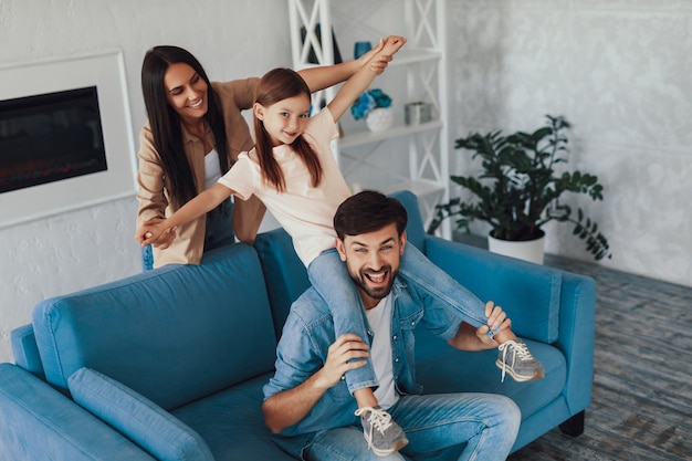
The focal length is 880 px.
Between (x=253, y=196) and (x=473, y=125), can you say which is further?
(x=473, y=125)

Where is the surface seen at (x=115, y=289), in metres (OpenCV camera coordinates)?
(-0.68, 0.17, 2.60)

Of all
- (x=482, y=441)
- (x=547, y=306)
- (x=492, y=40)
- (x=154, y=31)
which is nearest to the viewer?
(x=482, y=441)

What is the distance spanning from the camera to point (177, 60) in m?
2.82

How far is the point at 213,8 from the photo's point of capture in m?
4.17

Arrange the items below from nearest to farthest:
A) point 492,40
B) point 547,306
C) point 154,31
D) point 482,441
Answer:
point 482,441
point 547,306
point 154,31
point 492,40

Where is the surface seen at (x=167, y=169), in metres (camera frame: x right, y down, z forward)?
(-0.57, -0.20, 2.84)

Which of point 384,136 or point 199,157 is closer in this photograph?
point 199,157

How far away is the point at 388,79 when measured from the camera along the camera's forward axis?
16.2 ft

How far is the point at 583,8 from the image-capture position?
14.5 feet

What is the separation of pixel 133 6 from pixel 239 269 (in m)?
1.67

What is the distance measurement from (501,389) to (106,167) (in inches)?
84.5

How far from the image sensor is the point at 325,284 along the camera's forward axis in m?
2.43

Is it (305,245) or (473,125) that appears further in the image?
(473,125)

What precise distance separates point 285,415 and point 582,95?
9.41 feet

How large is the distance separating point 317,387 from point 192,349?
58cm

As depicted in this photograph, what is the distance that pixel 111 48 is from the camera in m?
3.87

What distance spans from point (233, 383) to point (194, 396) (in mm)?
149

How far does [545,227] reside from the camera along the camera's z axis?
16.1 ft

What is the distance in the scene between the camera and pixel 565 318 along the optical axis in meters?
2.93

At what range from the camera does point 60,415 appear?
2268 millimetres

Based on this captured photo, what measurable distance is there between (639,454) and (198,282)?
62.3 inches

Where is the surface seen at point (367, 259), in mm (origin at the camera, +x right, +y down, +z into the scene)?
(58, 77, 2354)
